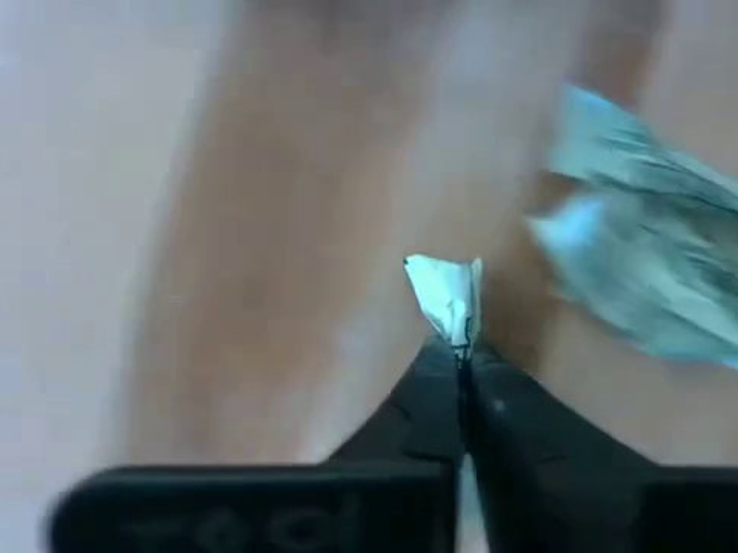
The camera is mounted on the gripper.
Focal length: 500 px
* **d(the packet @ <449, 301>, the spot at <185, 26>) (centimetres):** 6.5
* **distance camera to the packet @ <449, 301> (centimetres):** 9.0
* **camera-to-spot at <185, 26> distance (centimetres):** 8.7
* **the spot at <545, 363> depth from viewpoint (centimetres):** 9.5
